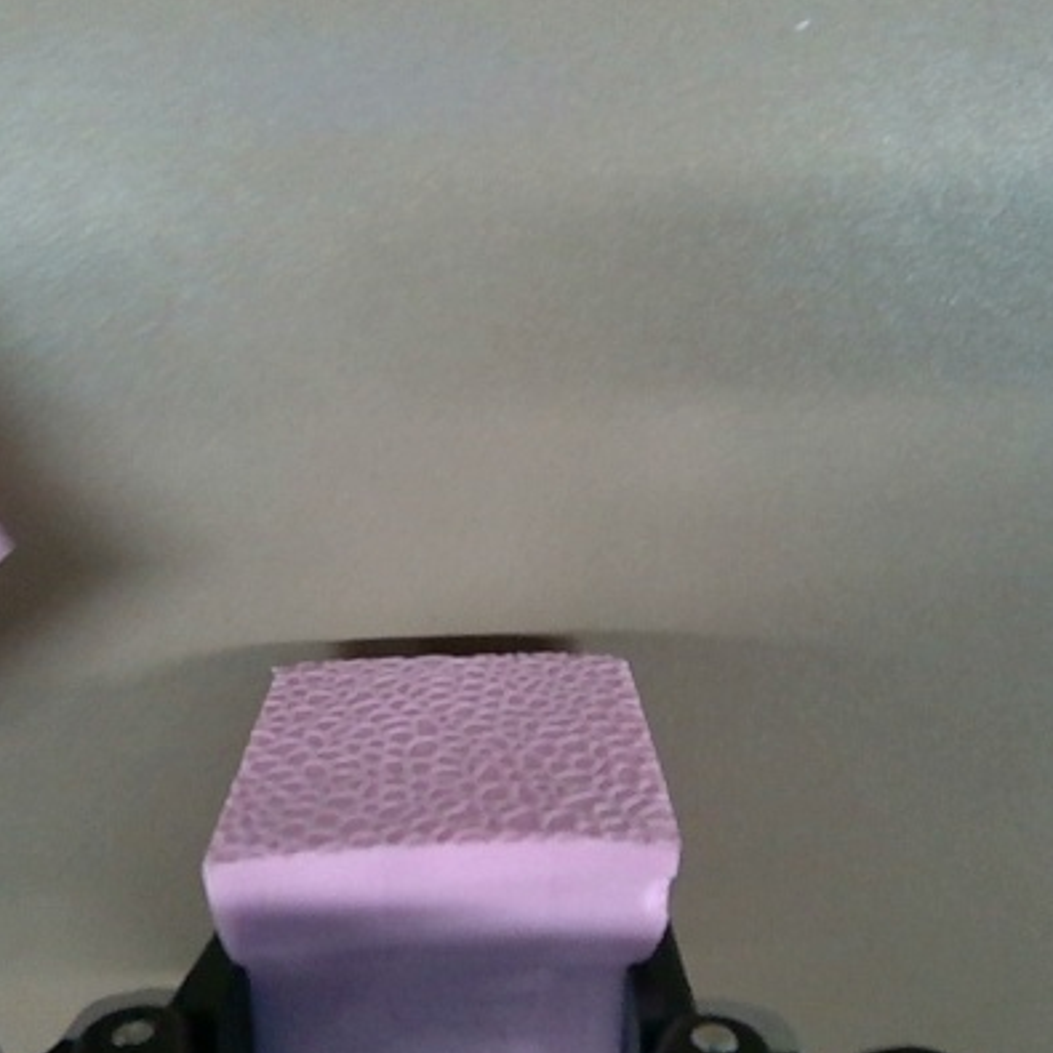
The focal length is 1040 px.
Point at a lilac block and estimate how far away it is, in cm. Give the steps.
Position in the image: (443, 857)
Opposite edges: (222, 935), (659, 935)
Apparent span = 659 - 222 = 437 px
Actual span ≈ 5.6 cm
Depth = focal length · actual span / apparent span = 1040 · 5.6 / 437 = 13.3 cm
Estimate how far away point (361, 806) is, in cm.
13.8
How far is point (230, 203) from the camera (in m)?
0.172
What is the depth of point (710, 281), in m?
0.178
